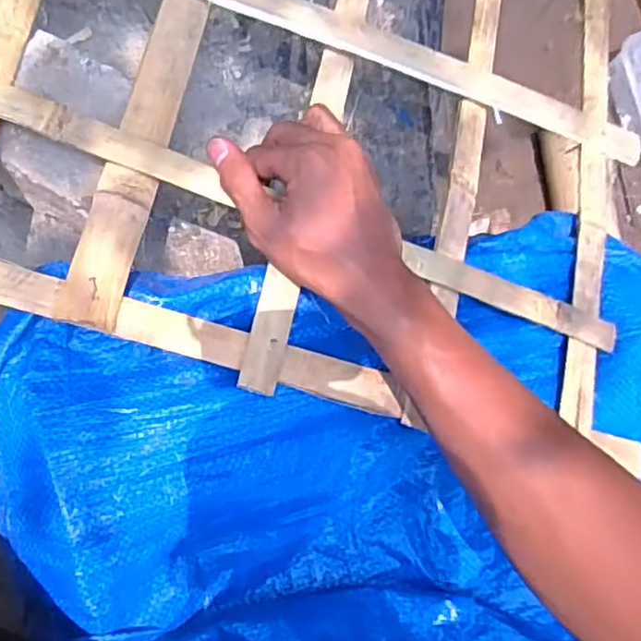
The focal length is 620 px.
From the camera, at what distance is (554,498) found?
0.33 metres

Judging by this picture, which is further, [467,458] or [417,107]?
[417,107]

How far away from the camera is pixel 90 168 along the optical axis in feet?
1.29

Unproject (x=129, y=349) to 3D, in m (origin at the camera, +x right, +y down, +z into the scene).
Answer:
(-0.130, 0.021, 0.394)

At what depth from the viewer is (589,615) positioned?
0.33 metres

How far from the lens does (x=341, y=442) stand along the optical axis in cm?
45.1

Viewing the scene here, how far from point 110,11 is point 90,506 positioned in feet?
1.25

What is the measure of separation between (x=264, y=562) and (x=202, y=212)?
27.6cm

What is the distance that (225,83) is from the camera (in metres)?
0.52

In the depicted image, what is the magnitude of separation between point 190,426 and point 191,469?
0.094 ft

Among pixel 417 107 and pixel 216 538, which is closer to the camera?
pixel 216 538

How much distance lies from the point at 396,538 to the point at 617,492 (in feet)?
0.52

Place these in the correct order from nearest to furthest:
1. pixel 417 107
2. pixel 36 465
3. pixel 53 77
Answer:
pixel 36 465 < pixel 53 77 < pixel 417 107

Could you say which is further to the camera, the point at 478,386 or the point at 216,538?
the point at 216,538

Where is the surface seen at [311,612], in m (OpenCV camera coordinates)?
(-0.010, 0.183, 0.381)

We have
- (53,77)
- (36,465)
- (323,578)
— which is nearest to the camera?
(36,465)

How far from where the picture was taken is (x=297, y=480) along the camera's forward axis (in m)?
0.43

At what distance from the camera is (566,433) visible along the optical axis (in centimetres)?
36.1

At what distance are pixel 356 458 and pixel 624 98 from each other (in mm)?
794

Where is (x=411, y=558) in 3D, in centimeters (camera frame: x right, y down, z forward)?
(5.4, 16.4, 43.8)

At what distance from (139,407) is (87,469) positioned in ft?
0.17

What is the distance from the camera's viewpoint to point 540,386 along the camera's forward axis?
1.606ft

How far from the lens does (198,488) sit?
1.262ft
